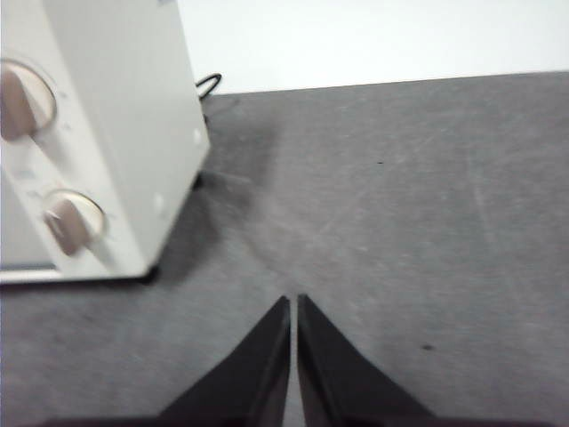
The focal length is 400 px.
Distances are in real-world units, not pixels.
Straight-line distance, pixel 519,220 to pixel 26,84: 0.354 metres.
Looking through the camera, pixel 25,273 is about 0.282 metres away.
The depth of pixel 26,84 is 0.202 metres.
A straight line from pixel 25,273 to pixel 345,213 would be 0.252 metres long.
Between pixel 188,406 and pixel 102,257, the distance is 0.226 metres.
